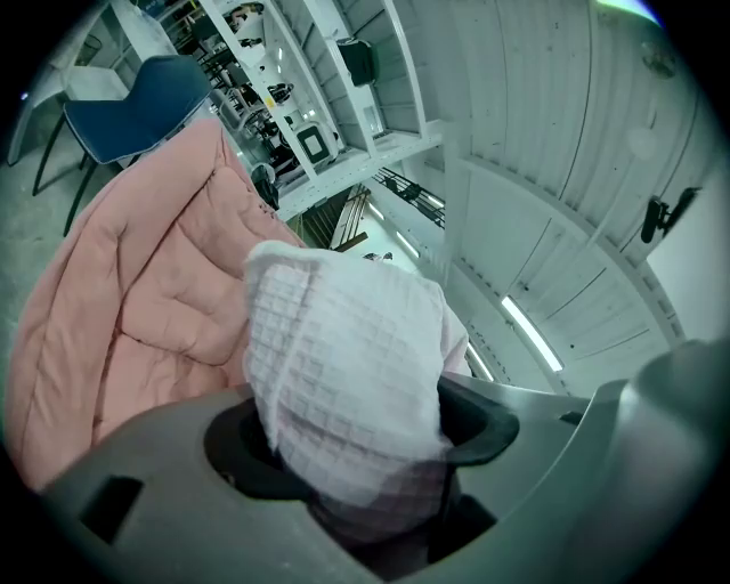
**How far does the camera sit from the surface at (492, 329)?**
roughly 10.0 ft

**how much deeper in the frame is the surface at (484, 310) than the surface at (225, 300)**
roughly 8.7 ft

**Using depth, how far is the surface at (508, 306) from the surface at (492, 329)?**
roughly 5.0 ft

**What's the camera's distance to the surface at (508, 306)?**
roughly 6.1 ft

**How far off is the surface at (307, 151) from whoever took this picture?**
roughly 2.9 ft

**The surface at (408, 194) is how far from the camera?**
roughly 14.3 ft

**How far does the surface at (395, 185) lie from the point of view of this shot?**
roughly 15.2 ft

